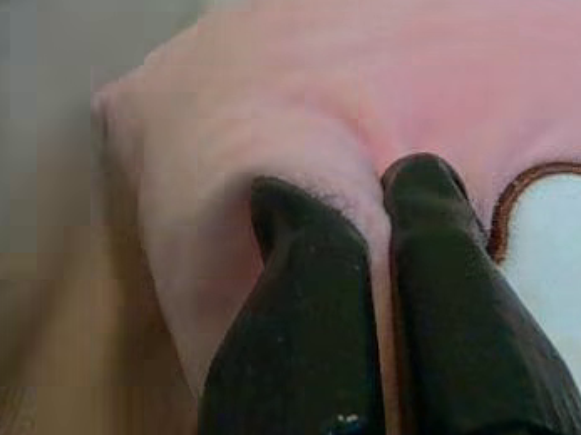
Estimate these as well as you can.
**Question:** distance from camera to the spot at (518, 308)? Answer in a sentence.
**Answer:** The spot at (518, 308) is at a depth of 2.7 in.

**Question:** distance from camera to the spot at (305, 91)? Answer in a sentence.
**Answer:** The spot at (305, 91) is at a depth of 4.9 in.

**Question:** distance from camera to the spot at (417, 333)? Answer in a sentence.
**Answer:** The spot at (417, 333) is at a depth of 2.7 in.

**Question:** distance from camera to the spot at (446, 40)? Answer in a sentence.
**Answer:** The spot at (446, 40) is at a depth of 5.6 in.

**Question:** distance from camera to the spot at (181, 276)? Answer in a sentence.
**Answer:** The spot at (181, 276) is at a depth of 4.2 in.

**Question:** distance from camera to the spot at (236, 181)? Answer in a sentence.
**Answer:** The spot at (236, 181) is at a depth of 4.1 in.

